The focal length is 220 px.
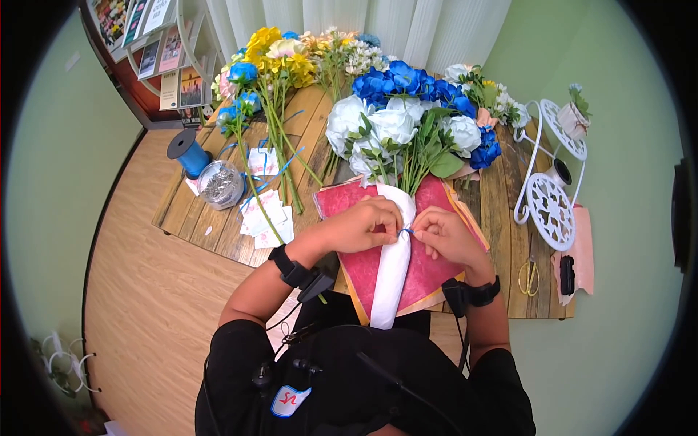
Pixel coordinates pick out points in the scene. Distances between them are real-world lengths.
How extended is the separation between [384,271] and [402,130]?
23.4 centimetres

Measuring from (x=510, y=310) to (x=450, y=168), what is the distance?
0.346 m

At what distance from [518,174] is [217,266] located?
141.1 cm

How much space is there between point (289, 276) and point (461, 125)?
41.0cm

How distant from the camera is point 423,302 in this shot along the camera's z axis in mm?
369

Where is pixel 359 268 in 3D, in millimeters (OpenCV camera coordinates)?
(19, 91, 387)

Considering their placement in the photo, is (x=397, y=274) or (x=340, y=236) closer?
(x=340, y=236)

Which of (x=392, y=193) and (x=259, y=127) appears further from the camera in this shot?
(x=259, y=127)

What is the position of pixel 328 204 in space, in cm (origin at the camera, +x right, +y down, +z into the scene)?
(-3.8, -2.2, 42.4)

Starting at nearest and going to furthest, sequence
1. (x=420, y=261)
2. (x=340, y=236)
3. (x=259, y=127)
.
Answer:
(x=340, y=236) < (x=420, y=261) < (x=259, y=127)

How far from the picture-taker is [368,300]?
372 millimetres

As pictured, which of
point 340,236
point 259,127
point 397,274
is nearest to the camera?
point 340,236

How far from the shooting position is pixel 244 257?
1.291ft

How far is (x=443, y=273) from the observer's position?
1.286 ft

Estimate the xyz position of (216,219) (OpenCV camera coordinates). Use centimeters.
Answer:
(-28.2, 0.7, 41.9)

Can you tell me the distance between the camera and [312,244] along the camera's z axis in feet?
0.990

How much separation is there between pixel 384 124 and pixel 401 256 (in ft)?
0.715

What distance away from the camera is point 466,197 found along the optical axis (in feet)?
1.537

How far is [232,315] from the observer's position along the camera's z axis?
258 millimetres

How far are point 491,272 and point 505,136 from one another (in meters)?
0.536

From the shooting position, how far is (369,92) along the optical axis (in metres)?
0.415

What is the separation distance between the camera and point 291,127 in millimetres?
529

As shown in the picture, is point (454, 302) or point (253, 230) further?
point (253, 230)
